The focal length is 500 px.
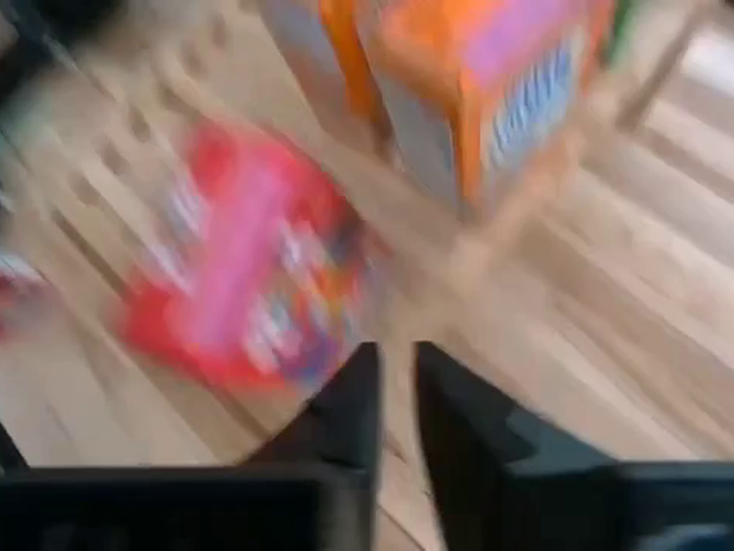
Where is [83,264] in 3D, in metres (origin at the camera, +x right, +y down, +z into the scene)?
(-0.176, -0.007, 0.301)

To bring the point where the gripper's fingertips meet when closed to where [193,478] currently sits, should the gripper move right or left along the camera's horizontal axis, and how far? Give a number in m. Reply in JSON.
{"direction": "left", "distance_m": 0.020}

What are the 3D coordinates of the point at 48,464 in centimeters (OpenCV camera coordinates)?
(-30.6, 18.1, 46.3)

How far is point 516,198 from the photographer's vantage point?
25.2cm

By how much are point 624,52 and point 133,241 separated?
29.2 centimetres

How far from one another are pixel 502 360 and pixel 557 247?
103 millimetres

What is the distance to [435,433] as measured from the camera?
0.088m

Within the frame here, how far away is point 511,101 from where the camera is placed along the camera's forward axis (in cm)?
16.3

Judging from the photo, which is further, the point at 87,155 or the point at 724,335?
the point at 724,335

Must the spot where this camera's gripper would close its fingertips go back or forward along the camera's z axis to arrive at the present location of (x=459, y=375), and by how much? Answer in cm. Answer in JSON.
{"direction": "back", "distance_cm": 2.3}

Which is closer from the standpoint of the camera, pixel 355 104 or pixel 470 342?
pixel 355 104

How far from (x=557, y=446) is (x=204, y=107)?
0.302 m

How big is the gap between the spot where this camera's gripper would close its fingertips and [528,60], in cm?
10.0

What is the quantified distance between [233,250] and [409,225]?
0.138 m

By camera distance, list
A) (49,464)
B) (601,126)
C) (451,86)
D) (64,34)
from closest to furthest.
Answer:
(451,86), (601,126), (49,464), (64,34)

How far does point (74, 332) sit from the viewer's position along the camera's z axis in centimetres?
48.7

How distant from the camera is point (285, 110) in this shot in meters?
0.293

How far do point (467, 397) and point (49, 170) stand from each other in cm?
60.5

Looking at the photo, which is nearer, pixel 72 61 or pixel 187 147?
pixel 187 147

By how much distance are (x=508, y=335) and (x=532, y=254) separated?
7.0 centimetres

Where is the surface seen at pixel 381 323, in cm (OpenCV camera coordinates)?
(0.7, 2.4, 25.1)

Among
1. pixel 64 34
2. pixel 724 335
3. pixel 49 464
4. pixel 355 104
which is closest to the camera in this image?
pixel 355 104

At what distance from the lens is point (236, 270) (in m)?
0.137

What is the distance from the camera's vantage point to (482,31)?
13.6 centimetres

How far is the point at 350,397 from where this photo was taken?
0.251 feet

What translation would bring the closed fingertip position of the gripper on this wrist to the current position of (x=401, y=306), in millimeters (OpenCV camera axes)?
(10, -3, 142)

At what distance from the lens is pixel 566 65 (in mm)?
172
